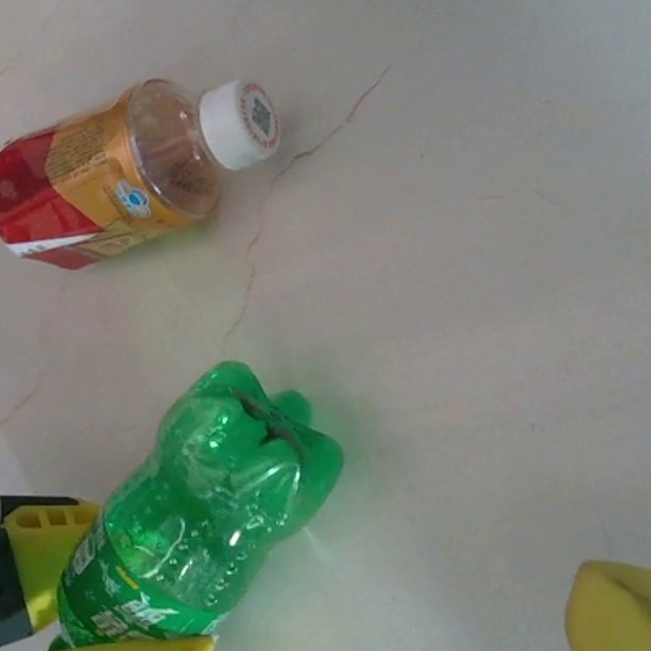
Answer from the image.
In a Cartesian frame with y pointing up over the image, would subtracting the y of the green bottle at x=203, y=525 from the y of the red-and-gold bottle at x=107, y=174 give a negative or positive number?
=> Positive
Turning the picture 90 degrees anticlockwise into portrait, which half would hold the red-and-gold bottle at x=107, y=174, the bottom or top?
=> Bottom
